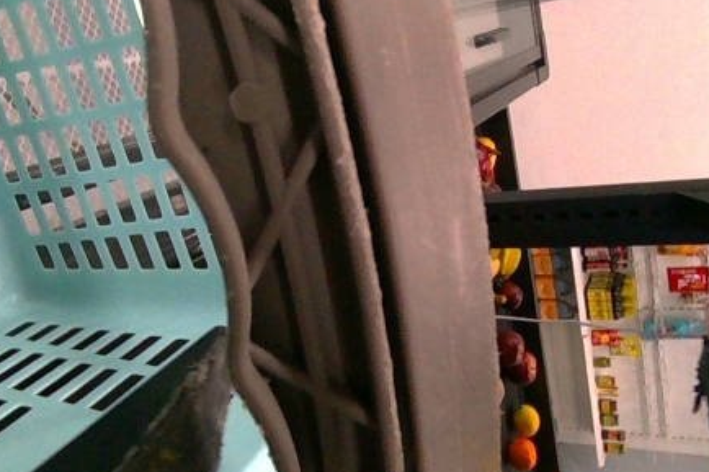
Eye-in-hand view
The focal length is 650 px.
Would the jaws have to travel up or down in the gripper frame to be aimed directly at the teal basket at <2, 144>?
Move the gripper down.
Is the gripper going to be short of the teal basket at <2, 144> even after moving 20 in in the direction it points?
no
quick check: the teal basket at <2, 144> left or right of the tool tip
Left, as far as I can tell.
